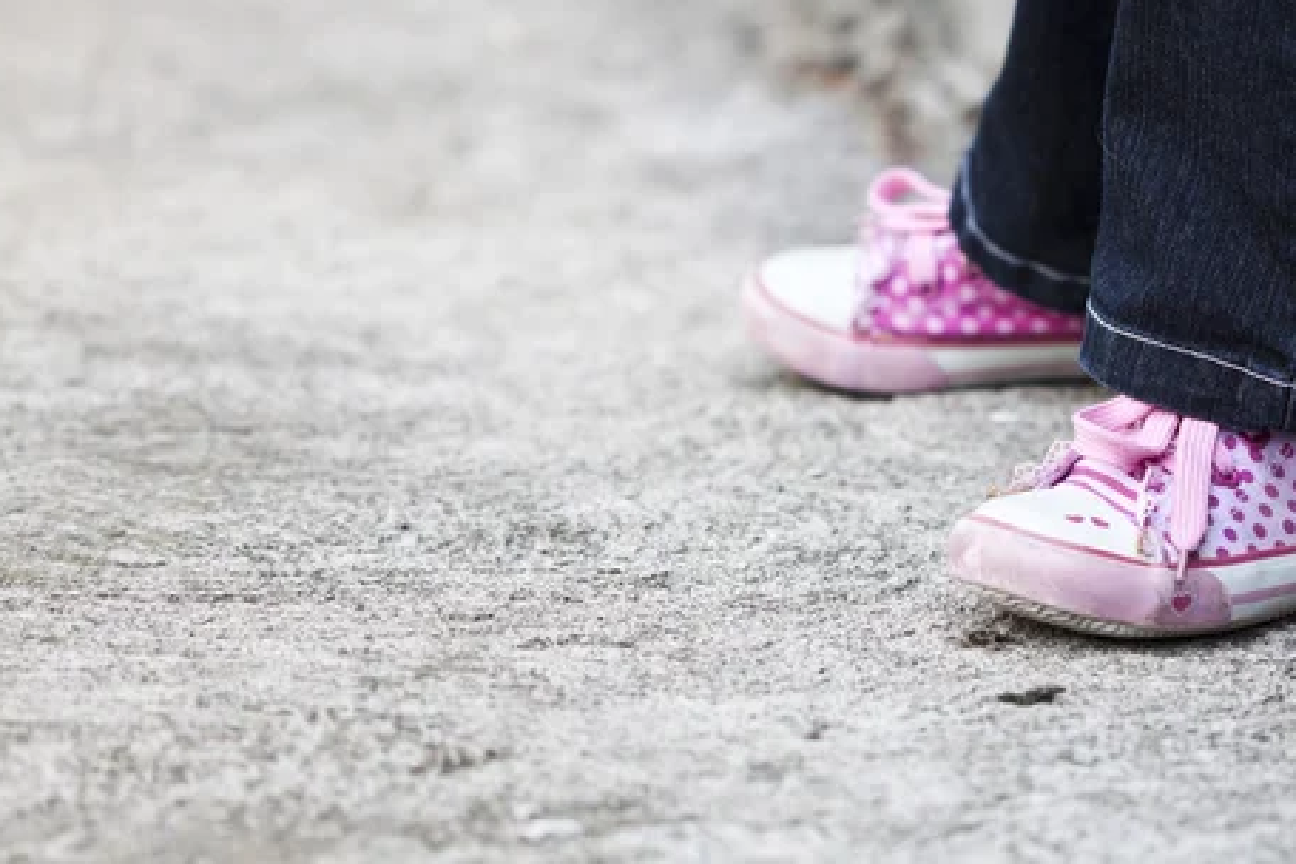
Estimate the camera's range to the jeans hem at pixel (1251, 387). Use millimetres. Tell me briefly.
About 1177 mm.
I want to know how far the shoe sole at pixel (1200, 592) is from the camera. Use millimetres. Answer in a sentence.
It's about 1176 mm away.
